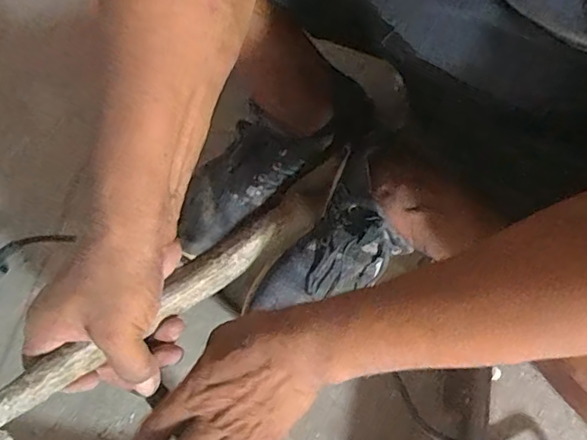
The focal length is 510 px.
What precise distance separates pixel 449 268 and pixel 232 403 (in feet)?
0.58

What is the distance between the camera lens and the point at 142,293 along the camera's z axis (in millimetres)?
332

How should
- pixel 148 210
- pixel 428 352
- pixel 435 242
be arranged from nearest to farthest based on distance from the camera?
1. pixel 428 352
2. pixel 148 210
3. pixel 435 242

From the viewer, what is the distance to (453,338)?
28.9 cm

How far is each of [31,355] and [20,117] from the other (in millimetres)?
507

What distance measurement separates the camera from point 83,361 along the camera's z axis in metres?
0.35

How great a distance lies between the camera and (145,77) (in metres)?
0.33

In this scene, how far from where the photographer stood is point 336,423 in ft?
1.62

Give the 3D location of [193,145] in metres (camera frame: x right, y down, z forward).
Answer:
(-0.066, -0.047, 0.365)

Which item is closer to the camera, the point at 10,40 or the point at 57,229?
the point at 57,229

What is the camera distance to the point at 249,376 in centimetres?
35.4

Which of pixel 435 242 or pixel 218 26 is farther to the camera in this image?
pixel 435 242

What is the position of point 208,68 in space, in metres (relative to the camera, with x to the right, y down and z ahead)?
(-0.053, -0.094, 0.356)

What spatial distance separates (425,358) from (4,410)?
0.28 m

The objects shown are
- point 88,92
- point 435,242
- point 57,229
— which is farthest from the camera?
point 88,92

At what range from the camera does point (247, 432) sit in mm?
353

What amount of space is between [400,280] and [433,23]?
15.4cm

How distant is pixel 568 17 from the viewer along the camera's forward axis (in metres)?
0.22

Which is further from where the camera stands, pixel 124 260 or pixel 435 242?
pixel 435 242

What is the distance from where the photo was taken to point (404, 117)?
1.628 feet

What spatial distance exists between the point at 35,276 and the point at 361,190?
392mm

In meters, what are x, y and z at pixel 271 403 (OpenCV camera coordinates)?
(-0.015, 0.134, 0.358)

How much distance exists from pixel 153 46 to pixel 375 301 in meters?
0.20
